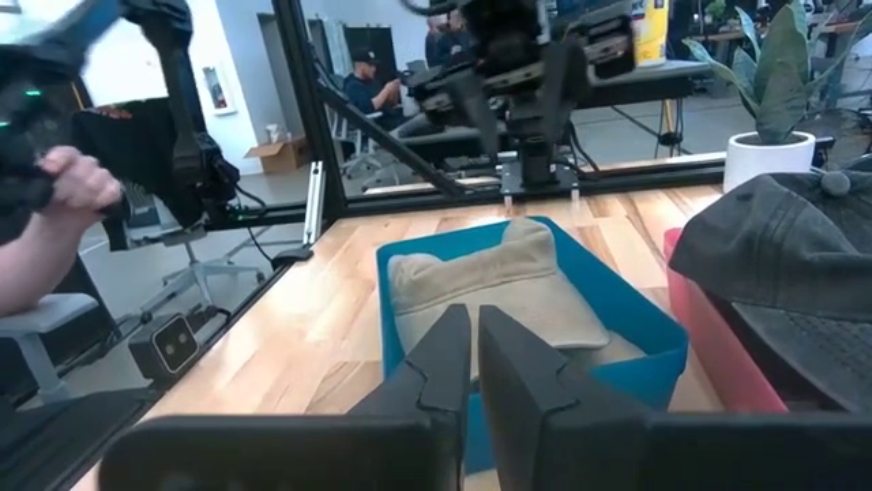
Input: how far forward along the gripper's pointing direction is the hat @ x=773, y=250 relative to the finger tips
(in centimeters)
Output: Estimated 16.3 centimeters.
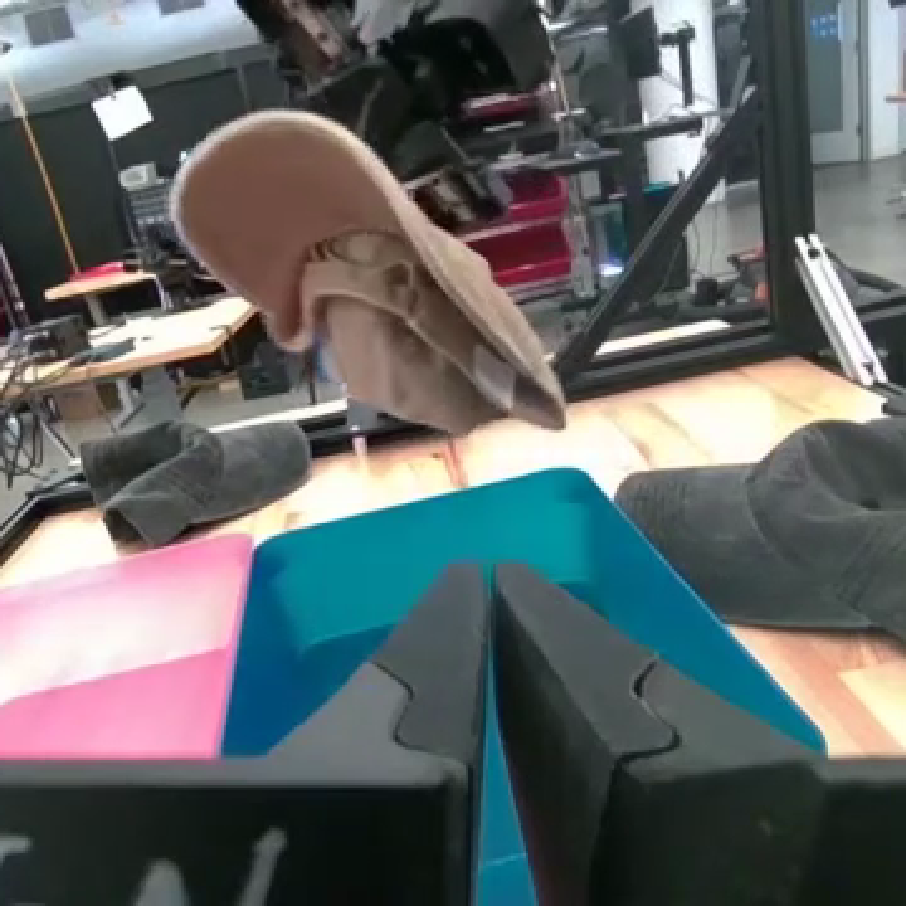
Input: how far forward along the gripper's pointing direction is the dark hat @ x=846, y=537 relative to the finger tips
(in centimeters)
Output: Estimated 25.3 centimeters.
